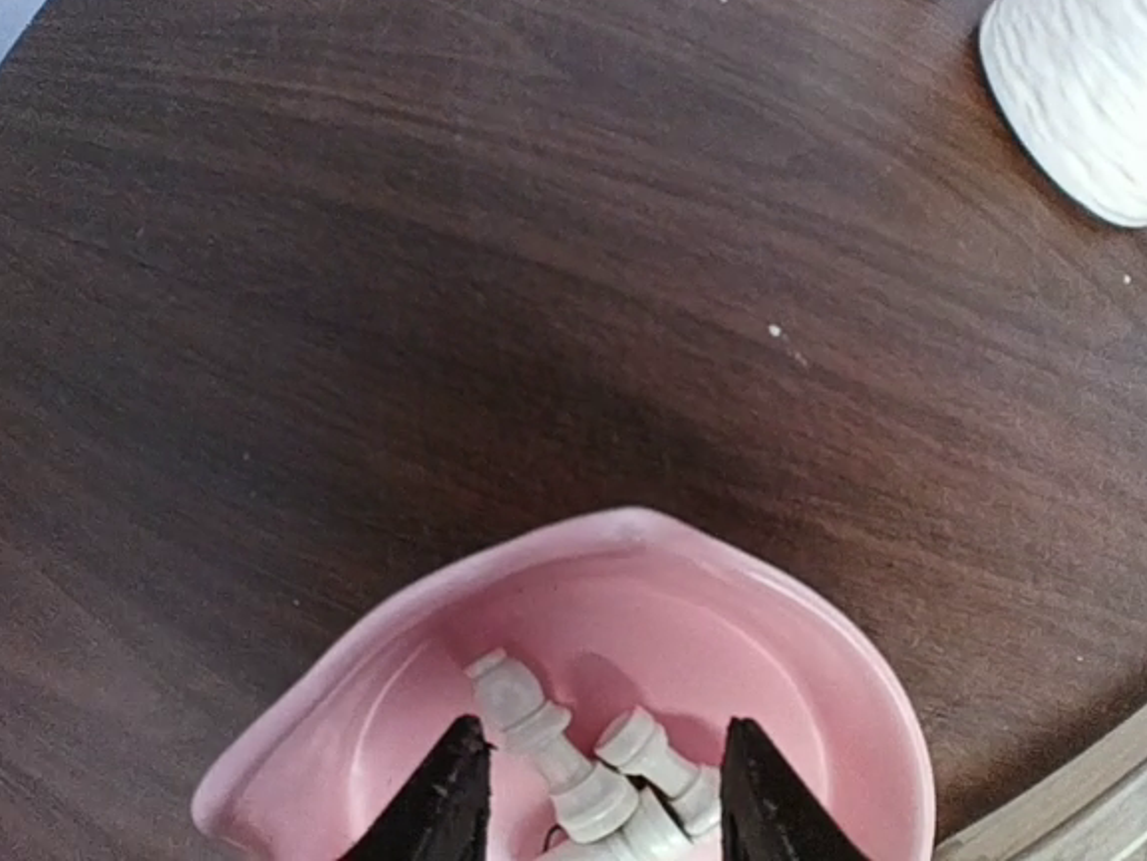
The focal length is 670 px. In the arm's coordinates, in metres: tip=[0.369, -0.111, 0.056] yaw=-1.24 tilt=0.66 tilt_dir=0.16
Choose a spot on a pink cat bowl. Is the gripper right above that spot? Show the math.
Pink cat bowl: at (629, 611)
Going straight down, the gripper lands at: (584, 701)
Error right in the image ~ 0.010 m
Error up in the image ~ 0.019 m
Image right, in the arm's axes = (cos(yaw), sin(yaw)) = (cos(-1.24), sin(-1.24)) = (0.325, -0.946)
Image up, in the arm's axes = (-sin(yaw), cos(yaw)) = (0.946, 0.325)
Move = error right * image right + error up * image up = 0.010 * (0.325, -0.946) + 0.019 * (0.946, 0.325) = (0.021, -0.003) m
Goal = tip + move = (0.369, -0.111) + (0.021, -0.003) = (0.390, -0.114) m
Length of the move = sqrt(0.021**2 + (-0.003)**2) = 0.021 m
Lined up (within 0.02 m)? 0.021 >= 0.02, so no
